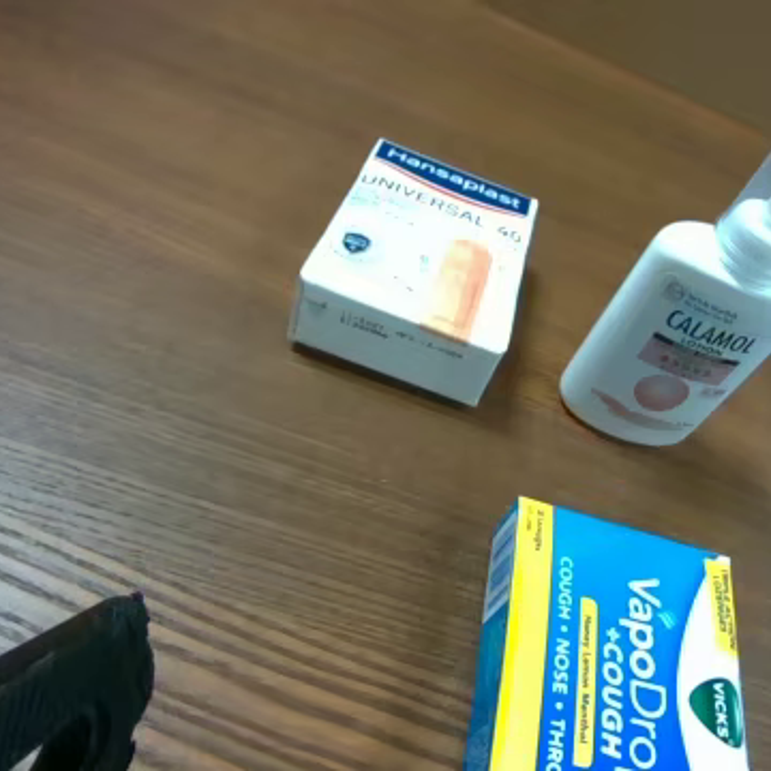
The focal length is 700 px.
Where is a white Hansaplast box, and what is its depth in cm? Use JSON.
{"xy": [410, 279], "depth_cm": 26.3}
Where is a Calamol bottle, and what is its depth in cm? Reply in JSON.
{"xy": [709, 303], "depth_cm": 23.9}
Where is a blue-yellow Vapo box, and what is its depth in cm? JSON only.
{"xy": [609, 662], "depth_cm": 20.3}
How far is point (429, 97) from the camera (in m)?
0.434
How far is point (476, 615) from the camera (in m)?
0.231
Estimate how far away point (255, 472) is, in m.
0.237
